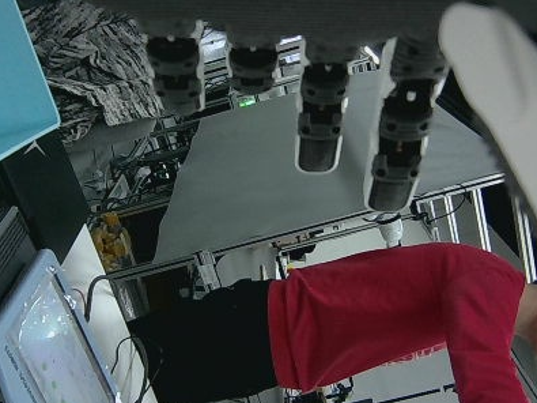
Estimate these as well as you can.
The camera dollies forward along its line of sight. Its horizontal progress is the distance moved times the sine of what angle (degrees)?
84 deg

